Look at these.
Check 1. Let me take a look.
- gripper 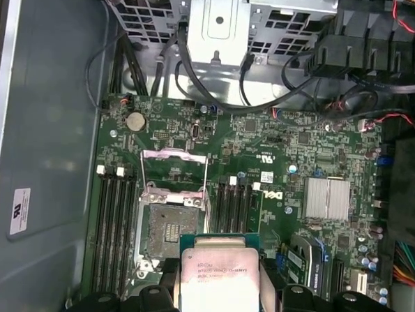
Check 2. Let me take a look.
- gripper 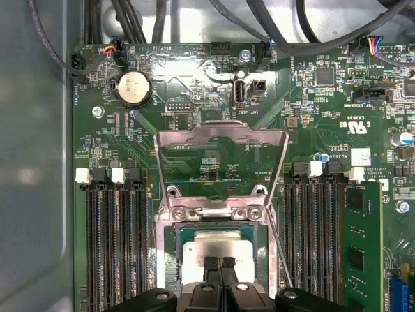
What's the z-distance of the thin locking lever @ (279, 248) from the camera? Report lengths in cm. 17.3 centimeters.
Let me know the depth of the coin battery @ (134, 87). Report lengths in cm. 17.1 centimeters.
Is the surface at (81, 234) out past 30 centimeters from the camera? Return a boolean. False
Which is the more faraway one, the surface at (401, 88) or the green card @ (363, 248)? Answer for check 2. The surface at (401, 88).
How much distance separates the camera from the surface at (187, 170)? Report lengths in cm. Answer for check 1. 29.6 centimeters.
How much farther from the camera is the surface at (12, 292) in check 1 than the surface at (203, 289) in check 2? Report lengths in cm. 7.4 centimeters.
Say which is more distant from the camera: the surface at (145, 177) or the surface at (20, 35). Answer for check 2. The surface at (145, 177).
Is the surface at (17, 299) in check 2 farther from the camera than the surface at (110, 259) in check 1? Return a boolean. False
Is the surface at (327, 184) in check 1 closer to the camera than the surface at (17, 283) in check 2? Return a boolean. False
